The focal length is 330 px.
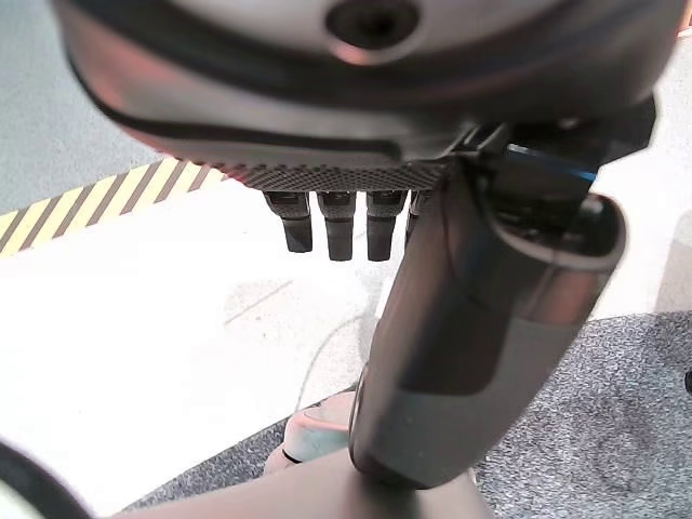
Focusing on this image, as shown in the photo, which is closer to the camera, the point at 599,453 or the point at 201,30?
the point at 201,30

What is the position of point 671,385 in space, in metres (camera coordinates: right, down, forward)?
(0.482, 0.173, 0.511)

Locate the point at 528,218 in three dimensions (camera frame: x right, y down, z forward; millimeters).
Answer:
(32, -11, 63)

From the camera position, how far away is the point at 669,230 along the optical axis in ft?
1.83

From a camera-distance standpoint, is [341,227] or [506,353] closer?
[506,353]

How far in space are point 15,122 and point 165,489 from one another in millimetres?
815

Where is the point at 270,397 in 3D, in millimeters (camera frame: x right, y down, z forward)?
(-149, 198, 526)

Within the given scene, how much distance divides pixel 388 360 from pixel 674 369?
65.0cm

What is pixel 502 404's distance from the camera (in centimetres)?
8.7

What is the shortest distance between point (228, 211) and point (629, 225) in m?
0.70

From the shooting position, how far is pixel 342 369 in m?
0.53

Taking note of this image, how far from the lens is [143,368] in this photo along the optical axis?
0.54 meters

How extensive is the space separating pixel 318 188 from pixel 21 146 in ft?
3.10

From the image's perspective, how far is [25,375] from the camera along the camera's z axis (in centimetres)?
54.2

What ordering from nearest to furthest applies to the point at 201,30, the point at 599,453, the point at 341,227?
1. the point at 201,30
2. the point at 341,227
3. the point at 599,453

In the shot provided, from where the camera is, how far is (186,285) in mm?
567

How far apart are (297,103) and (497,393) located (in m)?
0.08

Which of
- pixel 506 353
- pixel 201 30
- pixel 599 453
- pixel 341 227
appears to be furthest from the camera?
pixel 599 453

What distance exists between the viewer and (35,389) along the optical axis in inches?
21.17

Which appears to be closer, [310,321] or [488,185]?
[488,185]

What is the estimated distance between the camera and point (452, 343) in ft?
0.27

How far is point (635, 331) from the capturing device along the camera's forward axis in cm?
52.6

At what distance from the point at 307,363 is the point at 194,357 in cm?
19.0
